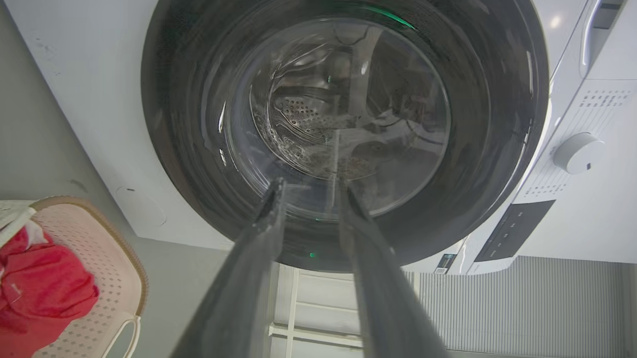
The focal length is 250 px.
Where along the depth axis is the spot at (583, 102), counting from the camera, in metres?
0.301 m

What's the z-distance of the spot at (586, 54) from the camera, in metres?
0.268 m

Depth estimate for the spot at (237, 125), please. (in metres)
0.375 m

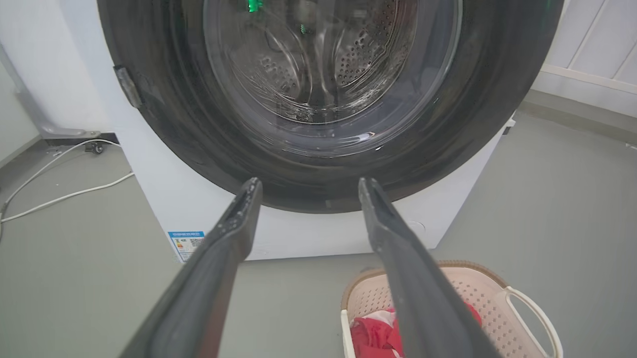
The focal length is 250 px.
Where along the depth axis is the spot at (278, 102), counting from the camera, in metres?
0.404 m

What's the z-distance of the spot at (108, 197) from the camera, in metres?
0.803 m

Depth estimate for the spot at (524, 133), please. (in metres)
1.161 m

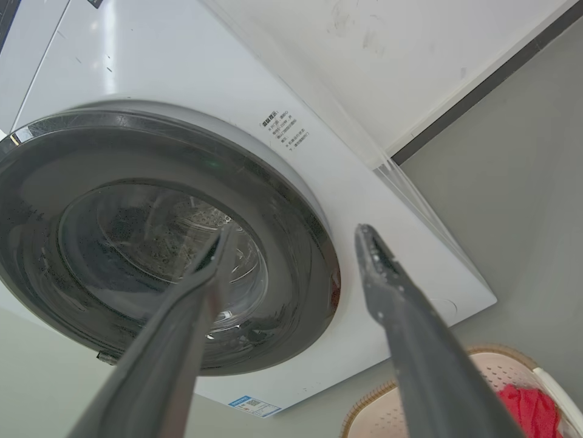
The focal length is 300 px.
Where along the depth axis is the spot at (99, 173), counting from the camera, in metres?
0.336 m

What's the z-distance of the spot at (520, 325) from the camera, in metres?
0.490 m

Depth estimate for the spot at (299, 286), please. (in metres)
0.417 m

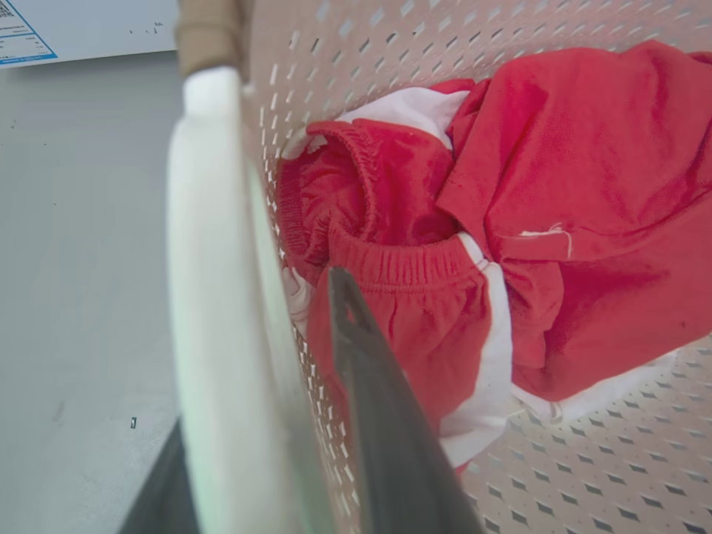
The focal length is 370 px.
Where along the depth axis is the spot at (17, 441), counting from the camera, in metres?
0.356 m

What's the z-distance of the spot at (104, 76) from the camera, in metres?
0.412 m

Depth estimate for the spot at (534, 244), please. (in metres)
0.187 m

